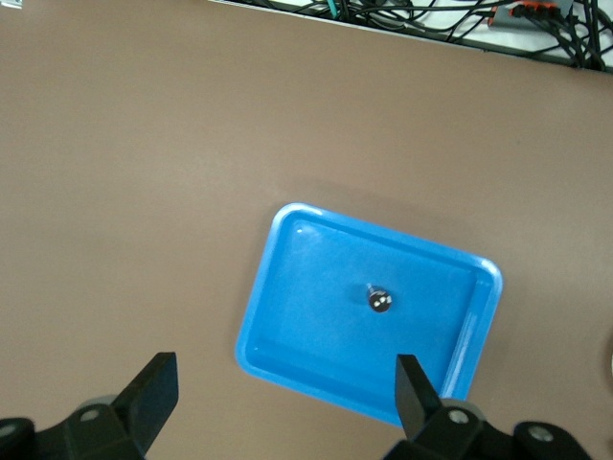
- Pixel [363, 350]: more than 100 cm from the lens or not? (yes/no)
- no
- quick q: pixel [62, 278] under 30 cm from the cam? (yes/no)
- no
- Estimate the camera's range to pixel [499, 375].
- 54.5 cm
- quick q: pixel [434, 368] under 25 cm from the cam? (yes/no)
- no
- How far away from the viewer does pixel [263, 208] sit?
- 56.9 cm
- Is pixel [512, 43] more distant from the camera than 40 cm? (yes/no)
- yes
